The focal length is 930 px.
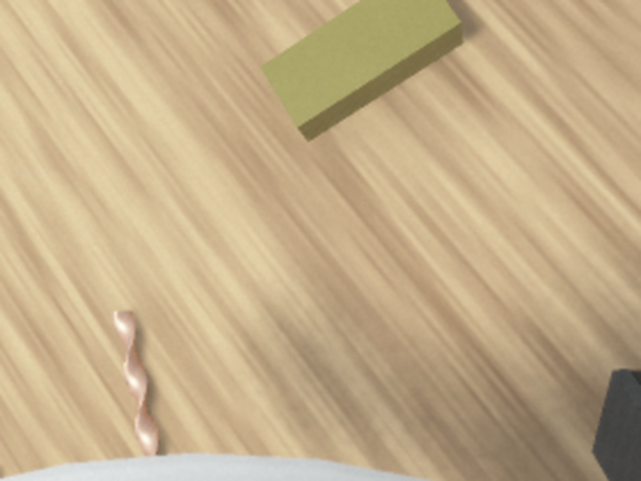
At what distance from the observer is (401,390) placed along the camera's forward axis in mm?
225

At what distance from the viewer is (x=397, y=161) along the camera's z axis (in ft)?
0.766

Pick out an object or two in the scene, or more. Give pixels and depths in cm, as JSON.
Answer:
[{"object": "block", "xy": [365, 51], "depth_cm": 22.4}]

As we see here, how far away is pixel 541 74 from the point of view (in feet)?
0.757

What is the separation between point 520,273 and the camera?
22.5 centimetres
